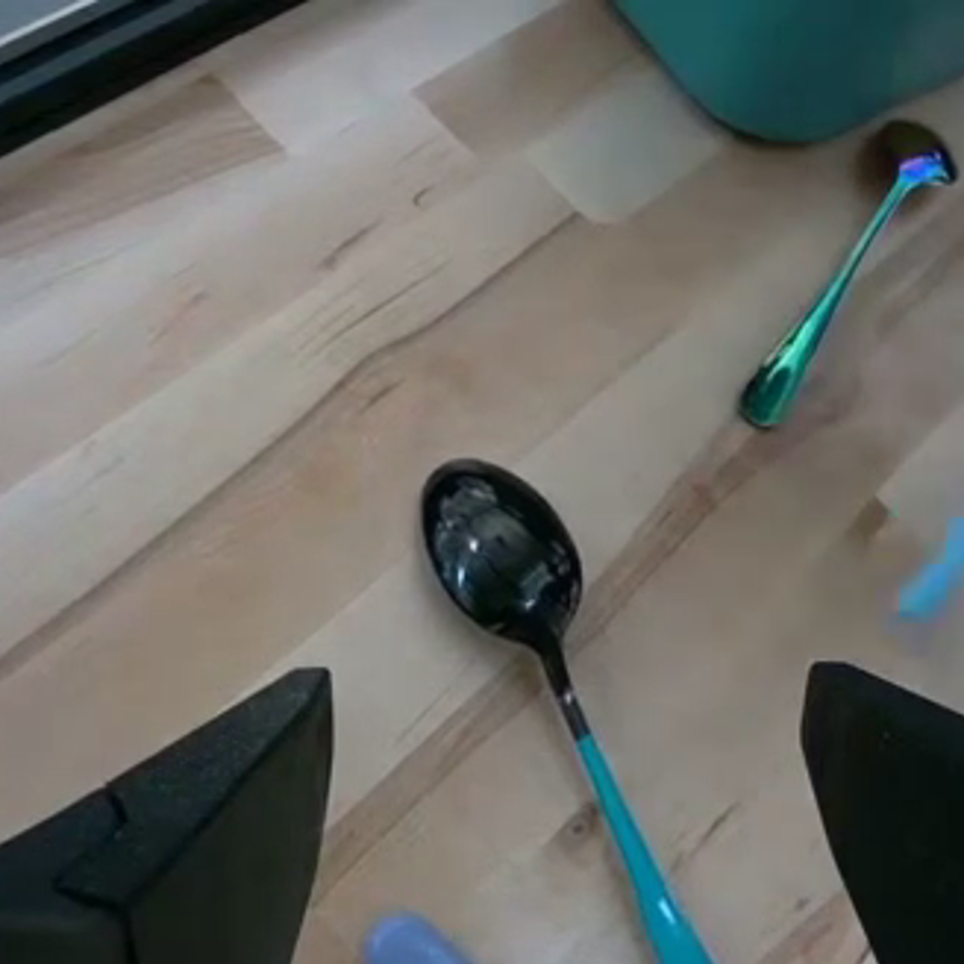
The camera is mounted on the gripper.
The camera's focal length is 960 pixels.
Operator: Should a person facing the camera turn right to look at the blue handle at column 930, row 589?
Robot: No.
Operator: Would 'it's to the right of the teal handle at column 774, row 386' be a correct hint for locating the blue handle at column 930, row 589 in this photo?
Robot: Yes.
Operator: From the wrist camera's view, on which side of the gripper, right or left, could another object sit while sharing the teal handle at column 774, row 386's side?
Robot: Right.
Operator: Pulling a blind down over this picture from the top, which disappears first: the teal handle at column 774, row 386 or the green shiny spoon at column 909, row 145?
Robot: The green shiny spoon.
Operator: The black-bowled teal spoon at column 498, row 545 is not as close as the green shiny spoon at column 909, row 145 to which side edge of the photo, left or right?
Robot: Right.
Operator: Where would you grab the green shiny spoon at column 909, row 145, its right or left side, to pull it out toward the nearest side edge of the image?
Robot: Right.
